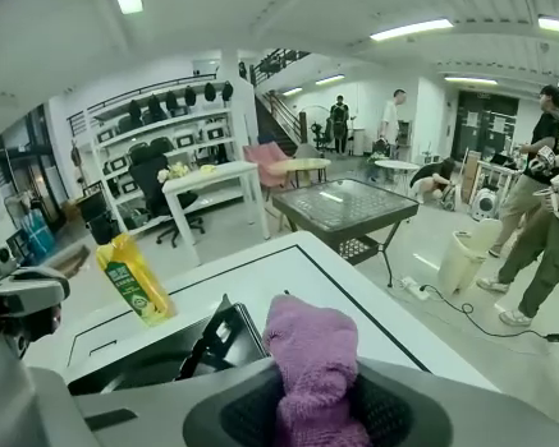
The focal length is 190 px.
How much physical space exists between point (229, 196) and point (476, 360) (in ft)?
11.620

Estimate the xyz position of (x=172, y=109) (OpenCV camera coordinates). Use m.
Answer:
(-1.511, -1.598, 2.500)

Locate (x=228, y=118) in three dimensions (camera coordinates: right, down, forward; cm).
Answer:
(-88.8, -176.5, 318.8)

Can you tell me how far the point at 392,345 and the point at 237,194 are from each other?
3306mm

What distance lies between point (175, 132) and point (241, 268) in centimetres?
298.7

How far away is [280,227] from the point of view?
2.254m

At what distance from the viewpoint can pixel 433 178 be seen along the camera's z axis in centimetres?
226.6

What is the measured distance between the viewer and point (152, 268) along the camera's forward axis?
2023 mm

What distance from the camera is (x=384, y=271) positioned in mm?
1359

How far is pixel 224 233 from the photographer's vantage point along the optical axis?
246.0 centimetres

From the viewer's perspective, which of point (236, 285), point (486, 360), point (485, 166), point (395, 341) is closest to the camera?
point (395, 341)

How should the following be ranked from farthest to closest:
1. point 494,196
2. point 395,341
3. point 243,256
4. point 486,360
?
point 494,196
point 486,360
point 243,256
point 395,341

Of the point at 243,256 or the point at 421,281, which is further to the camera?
the point at 421,281

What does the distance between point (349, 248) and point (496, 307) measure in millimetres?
1272

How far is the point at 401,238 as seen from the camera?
5.739 feet

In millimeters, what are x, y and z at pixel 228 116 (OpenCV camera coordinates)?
(-887, -1782, 3176)

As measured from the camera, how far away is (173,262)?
6.766 feet

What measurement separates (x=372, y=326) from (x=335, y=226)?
559 millimetres

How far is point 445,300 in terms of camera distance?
968 mm

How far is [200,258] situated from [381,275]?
1.794 metres

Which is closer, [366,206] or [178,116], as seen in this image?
[366,206]

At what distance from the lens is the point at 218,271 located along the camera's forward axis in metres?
0.372

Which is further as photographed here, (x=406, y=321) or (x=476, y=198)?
(x=476, y=198)
